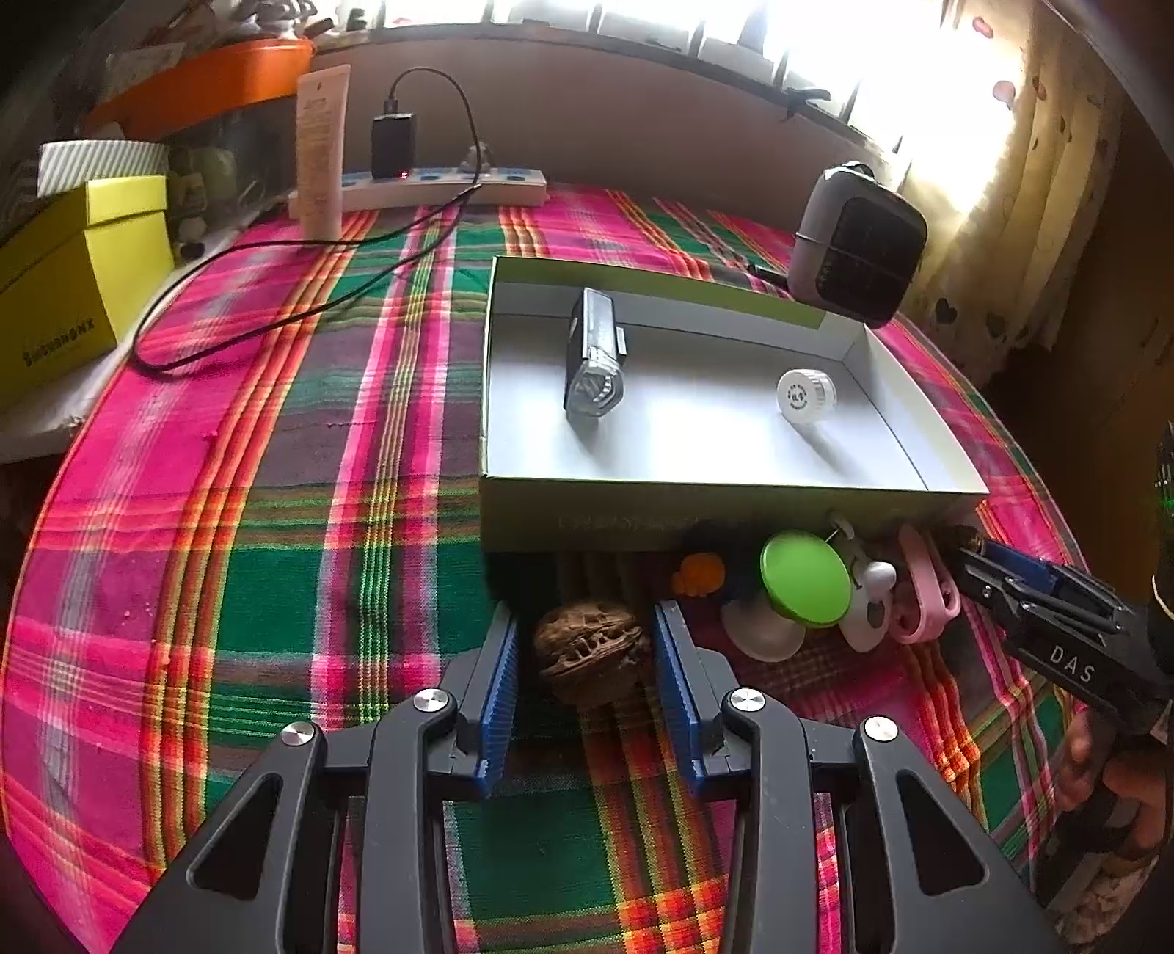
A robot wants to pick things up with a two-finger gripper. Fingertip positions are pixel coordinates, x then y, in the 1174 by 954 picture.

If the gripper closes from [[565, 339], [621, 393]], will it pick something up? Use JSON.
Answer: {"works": false, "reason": "finger_hits_object"}

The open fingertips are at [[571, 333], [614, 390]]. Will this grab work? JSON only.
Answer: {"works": false, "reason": "too_narrow"}

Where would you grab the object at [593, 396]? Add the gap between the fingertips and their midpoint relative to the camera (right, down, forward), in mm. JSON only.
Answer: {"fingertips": [[543, 357], [638, 372]], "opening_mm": 44, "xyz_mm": [2, -60, 199]}

